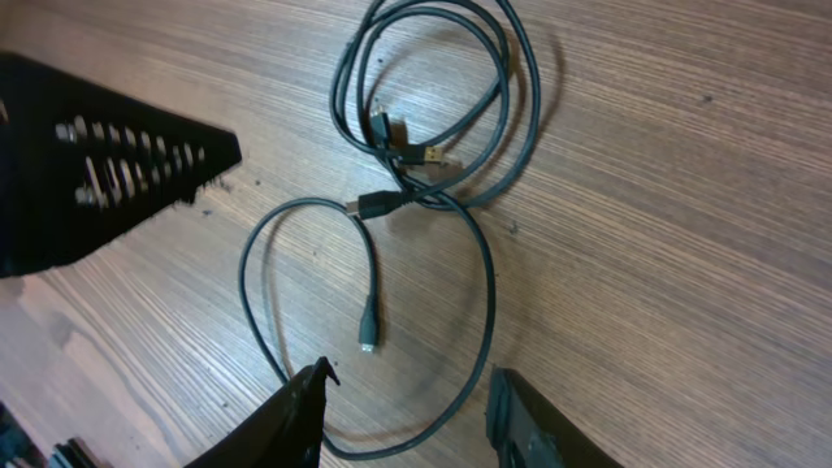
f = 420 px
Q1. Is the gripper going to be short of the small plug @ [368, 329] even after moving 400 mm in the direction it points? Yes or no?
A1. No.

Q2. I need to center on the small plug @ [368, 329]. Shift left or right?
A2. Left, judging by the image.

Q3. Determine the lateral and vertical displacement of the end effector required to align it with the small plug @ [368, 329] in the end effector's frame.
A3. The gripper should go 36 mm to the left and 138 mm down.

